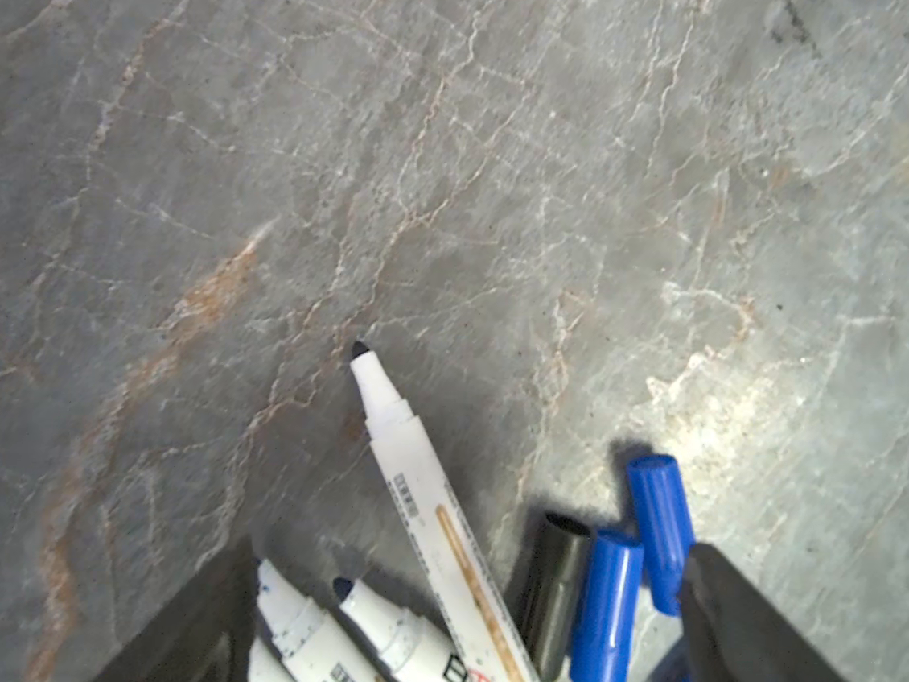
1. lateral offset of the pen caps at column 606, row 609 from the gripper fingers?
3.9 cm right
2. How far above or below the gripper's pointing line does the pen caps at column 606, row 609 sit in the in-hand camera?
4.2 cm down
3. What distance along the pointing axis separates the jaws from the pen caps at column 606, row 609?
2.4 cm
